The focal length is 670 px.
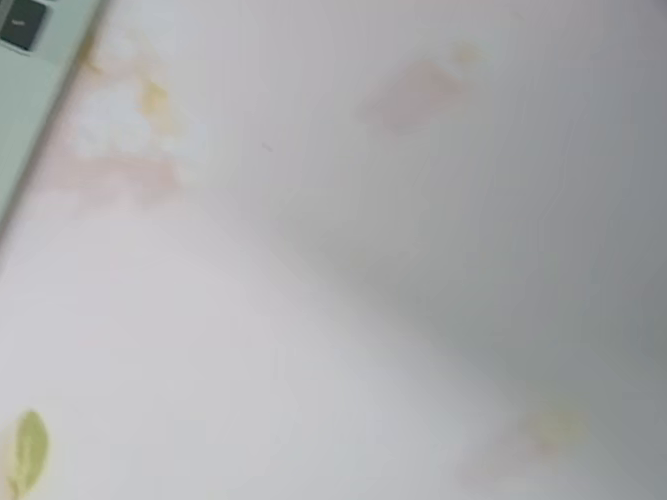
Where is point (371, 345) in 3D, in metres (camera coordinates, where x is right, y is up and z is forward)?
(0.009, -0.026, 0.218)

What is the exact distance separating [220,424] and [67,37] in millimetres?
132

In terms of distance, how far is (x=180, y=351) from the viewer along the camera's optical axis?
0.217 meters

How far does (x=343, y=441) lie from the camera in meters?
0.216

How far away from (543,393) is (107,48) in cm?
16.7

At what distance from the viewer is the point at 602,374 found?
0.219 metres

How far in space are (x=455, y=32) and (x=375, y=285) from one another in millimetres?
76

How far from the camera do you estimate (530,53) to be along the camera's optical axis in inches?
8.91

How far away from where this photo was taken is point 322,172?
0.730 ft

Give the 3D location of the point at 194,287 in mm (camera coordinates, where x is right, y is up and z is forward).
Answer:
(-45, -11, 219)

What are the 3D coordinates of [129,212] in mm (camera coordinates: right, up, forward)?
(-68, 12, 220)

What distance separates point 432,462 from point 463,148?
0.282 feet

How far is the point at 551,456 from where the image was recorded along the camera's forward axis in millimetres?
217

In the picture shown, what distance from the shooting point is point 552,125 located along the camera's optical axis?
0.224 meters

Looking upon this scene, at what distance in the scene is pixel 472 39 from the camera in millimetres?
226

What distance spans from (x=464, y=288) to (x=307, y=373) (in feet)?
0.165

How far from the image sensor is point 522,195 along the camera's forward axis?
8.76 inches

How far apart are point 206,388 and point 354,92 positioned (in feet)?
0.325
